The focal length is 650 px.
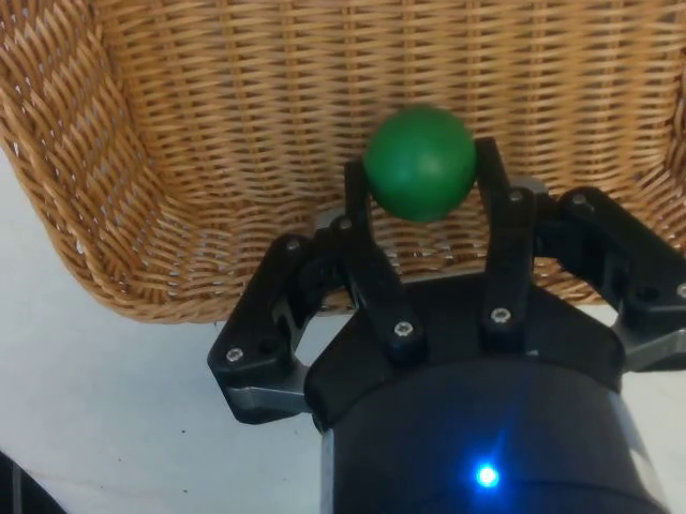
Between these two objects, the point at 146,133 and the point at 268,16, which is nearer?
the point at 268,16

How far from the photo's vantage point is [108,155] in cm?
29.1

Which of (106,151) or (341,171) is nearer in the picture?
(106,151)

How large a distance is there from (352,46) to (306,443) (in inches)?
12.33

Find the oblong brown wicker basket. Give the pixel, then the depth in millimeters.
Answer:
[161, 160], 313 millimeters

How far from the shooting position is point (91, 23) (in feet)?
0.885

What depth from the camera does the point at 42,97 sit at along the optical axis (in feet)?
0.835

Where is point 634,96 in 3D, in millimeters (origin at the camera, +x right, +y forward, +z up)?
(123, 280, 73)

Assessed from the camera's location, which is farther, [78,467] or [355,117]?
[78,467]

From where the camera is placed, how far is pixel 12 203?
35.2 centimetres

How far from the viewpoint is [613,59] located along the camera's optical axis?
0.884 ft

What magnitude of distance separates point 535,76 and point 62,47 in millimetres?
192

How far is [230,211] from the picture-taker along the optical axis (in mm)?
332

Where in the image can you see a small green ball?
(419, 162)

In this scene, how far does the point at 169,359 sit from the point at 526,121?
0.273 metres

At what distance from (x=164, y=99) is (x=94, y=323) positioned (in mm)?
182

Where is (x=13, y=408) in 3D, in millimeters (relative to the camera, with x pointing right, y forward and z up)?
(-242, 481, -102)

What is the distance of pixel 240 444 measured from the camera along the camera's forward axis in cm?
49.6

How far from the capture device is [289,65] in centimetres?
27.8
